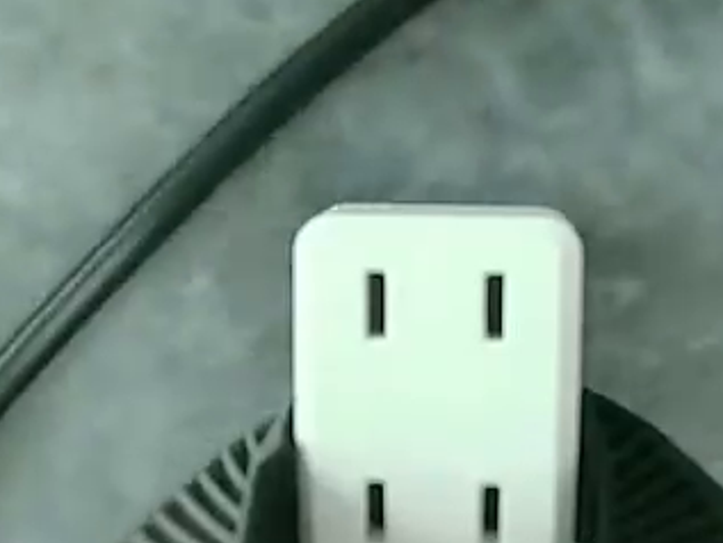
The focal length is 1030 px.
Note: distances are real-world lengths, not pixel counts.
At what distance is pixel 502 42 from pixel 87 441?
0.243 feet

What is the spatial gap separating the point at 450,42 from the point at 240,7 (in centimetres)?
2.4

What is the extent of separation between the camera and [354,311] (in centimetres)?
10.8

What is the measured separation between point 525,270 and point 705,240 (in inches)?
1.34

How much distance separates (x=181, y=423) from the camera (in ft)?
0.450

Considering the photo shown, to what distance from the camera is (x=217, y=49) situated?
0.117m

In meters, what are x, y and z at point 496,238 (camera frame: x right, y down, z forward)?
(0.014, -0.003, 0.103)

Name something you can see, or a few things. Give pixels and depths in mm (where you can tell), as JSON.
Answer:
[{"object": "white outlet socket", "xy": [441, 350], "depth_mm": 108}, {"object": "black cable", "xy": [176, 213]}]

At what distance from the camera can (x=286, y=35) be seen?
4.56 inches

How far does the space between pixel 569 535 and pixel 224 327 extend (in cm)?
4.9

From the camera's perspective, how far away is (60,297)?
0.127 metres

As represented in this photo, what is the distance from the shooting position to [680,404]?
0.134m

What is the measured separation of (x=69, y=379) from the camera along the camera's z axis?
135mm

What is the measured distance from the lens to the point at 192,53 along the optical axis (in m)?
0.117

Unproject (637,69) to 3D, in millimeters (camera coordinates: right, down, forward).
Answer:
(32, -24, 118)
